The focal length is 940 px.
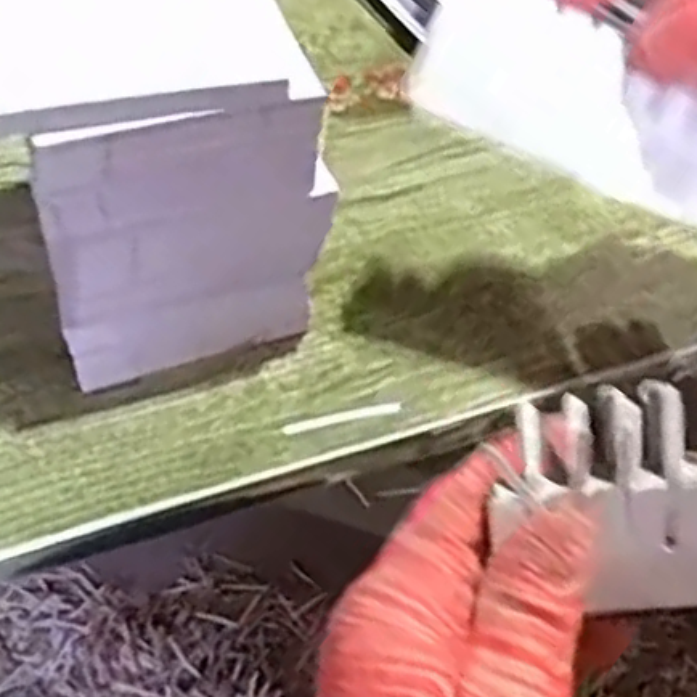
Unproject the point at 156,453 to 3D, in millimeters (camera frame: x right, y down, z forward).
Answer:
(-61, 34, 303)

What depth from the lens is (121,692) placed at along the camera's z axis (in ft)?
2.401

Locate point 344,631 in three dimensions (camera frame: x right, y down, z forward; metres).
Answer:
(-0.001, 0.071, 0.237)

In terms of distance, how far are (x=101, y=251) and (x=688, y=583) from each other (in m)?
0.188

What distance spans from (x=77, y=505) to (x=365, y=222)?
156 millimetres

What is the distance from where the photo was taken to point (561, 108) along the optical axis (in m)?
0.279

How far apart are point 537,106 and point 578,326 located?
9.1 cm

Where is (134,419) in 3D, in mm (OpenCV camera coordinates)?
(-70, 23, 311)

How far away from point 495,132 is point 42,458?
17.4cm

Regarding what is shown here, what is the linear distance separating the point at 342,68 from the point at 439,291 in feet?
0.468

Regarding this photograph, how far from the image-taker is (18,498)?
0.292m

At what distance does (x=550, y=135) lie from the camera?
0.280 meters

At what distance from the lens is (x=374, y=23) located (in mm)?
456

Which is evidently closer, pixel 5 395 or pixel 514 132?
pixel 514 132

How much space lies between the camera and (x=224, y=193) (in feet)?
0.922

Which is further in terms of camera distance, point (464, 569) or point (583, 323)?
point (583, 323)

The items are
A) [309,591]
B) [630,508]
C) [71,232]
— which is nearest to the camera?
[630,508]

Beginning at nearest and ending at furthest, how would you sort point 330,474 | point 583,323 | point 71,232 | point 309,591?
point 71,232 → point 330,474 → point 583,323 → point 309,591

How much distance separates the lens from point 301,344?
1.093 feet

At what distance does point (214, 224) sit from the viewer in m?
0.288

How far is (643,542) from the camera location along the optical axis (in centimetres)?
23.9

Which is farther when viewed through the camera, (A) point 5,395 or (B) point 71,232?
(A) point 5,395
